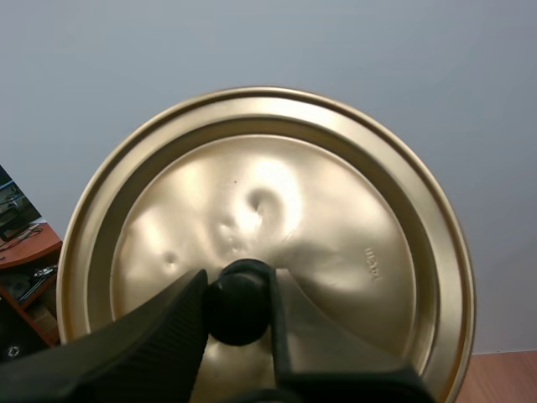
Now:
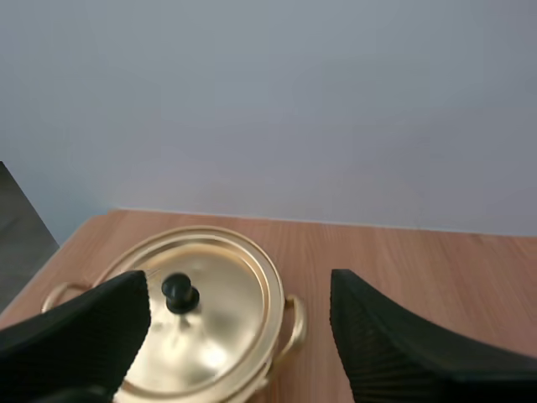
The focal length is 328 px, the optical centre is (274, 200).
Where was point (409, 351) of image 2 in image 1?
on the gripper
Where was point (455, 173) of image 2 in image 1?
[512, 308]
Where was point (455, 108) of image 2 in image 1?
[491, 268]
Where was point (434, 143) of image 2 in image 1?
[484, 291]
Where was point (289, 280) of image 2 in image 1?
out of view
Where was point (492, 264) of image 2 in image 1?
out of view
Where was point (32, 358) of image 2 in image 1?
on the gripper
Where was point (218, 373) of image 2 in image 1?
out of view
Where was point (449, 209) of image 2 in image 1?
[520, 334]
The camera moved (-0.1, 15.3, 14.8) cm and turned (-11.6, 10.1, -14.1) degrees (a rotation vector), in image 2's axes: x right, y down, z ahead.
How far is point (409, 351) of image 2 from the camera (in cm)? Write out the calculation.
Same point in image 1: it moves with the camera, so can't triangulate
Depth: about 6.2 cm
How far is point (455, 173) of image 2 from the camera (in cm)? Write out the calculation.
Same point in image 1: (512, 308)
Lens distortion: small
Corrected for the turn = (512, 308) rotated by (11.6, -10.1, 14.1) degrees = (403, 272)
Shift in y = 272 - 173 = 99 px
Pixels from centre = 272 - 200 = 72 px
Depth = (focal length * move down - pixels from centre * move ahead) / shift = (328 * 15.3 - 72 * 14.8) / 99 = (5018.4 - 1065.6) / 99 = 3952.8 / 99 = 39.9 cm
